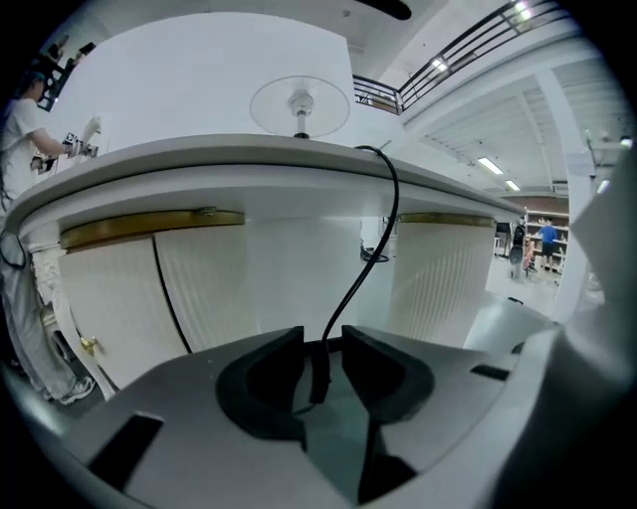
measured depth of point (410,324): 35 cm
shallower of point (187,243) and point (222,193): point (222,193)
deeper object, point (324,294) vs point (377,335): point (324,294)
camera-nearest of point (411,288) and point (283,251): point (411,288)
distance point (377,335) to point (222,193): 15 cm
